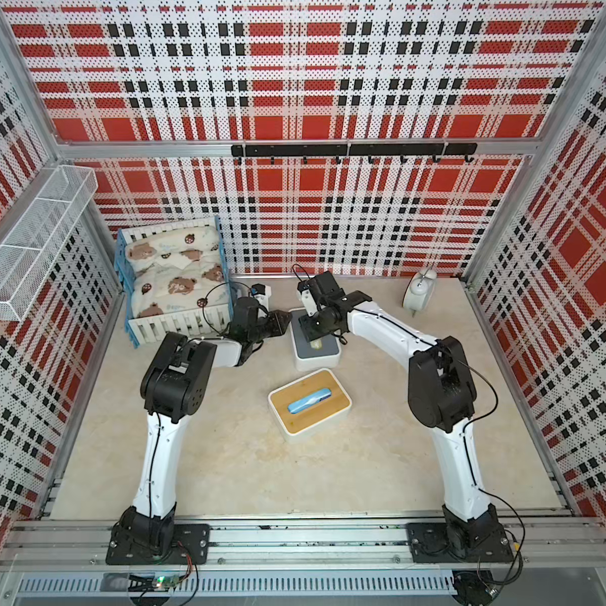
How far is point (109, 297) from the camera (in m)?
1.234
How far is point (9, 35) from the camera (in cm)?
73.7
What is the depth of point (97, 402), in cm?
96.6
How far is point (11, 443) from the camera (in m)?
0.777
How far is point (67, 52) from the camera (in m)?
0.769
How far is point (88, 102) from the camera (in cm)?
84.5
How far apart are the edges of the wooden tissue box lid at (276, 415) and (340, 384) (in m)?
0.179
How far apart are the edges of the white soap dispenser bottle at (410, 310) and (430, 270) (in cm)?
12.6
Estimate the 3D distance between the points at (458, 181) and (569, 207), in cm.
26.8
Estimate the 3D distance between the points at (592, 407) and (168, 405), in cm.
87.6
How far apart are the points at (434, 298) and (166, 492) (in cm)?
91.1
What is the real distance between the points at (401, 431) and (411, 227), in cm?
61.0
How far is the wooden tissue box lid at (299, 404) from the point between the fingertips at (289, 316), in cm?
26.8
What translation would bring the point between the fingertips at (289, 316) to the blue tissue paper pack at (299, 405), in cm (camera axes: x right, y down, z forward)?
2.0, 21.3, -16.4
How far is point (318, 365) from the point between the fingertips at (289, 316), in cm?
16.4
